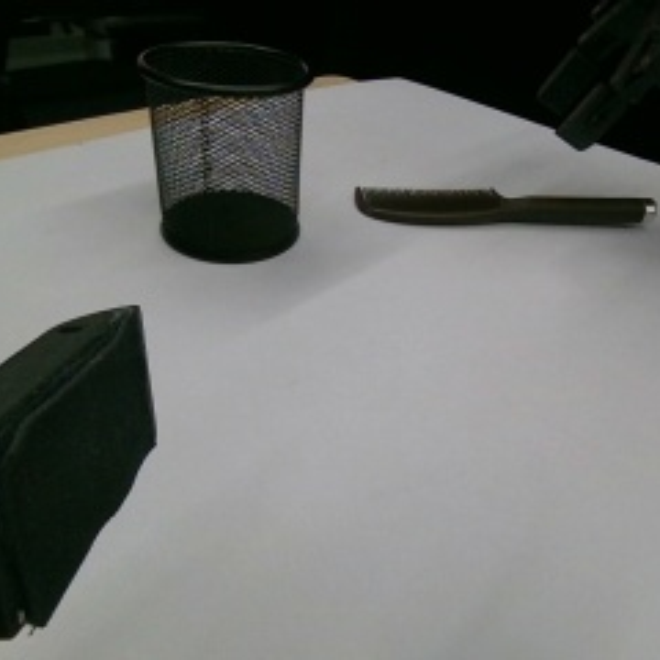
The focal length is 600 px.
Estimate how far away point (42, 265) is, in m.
0.317
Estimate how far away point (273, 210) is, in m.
0.336
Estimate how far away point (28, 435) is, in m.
0.064
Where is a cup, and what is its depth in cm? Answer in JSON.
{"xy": [221, 171], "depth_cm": 30.8}
